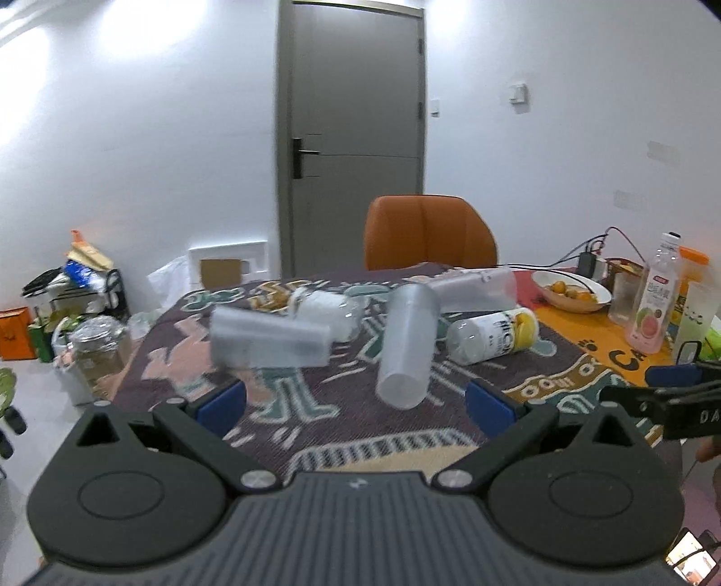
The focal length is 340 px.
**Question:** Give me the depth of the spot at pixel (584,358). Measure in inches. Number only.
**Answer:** 15.9

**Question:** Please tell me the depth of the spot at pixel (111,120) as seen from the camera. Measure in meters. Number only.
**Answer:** 1.273

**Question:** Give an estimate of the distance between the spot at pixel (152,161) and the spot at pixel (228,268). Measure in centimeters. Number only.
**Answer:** 76.0

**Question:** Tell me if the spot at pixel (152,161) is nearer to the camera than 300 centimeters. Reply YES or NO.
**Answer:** YES

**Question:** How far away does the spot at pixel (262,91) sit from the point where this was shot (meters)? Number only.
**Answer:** 1.488

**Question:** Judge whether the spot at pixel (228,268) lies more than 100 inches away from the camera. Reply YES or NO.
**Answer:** NO

